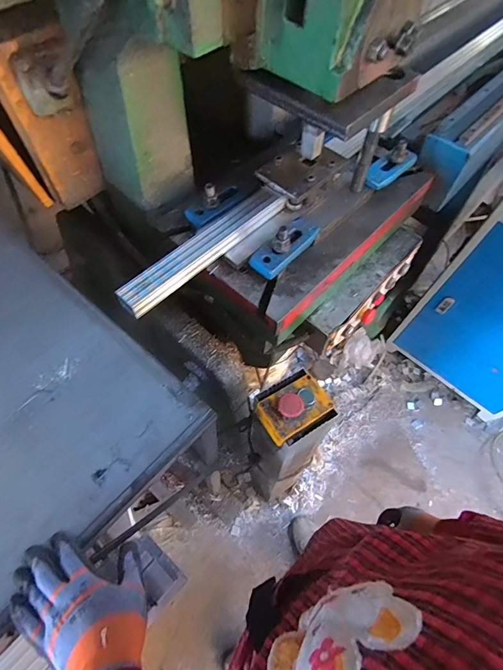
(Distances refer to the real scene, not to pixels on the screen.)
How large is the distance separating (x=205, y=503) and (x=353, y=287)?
0.86m

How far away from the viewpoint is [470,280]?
1062 mm

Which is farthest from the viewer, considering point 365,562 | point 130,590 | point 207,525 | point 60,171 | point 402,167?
point 207,525

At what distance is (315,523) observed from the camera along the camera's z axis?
121.5 cm

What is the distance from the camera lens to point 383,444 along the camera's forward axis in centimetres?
135.5

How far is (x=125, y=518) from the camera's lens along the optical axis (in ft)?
3.70

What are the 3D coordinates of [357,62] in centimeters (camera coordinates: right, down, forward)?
(12.8, -33.0, 45.1)

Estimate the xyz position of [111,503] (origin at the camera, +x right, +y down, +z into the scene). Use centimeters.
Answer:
(-16.8, 20.2, 44.6)

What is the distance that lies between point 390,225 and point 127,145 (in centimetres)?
51.8

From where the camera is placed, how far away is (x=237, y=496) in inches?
48.45

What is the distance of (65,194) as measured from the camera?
2.331 ft

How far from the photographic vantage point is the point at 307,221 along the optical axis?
2.204ft

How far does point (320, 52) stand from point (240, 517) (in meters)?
1.22

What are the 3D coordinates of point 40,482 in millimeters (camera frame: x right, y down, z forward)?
(-258, 181, 455)

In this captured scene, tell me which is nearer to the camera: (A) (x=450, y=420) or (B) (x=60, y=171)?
(B) (x=60, y=171)

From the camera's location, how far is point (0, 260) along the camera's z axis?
580 mm

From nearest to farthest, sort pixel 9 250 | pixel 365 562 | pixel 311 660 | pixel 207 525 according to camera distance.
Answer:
pixel 311 660
pixel 365 562
pixel 9 250
pixel 207 525

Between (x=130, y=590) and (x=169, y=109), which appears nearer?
(x=130, y=590)

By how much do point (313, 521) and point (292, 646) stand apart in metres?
1.02

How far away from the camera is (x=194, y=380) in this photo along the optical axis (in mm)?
887

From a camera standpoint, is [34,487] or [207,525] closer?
[34,487]

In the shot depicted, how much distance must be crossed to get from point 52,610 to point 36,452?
0.18m

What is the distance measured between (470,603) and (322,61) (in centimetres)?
53.6
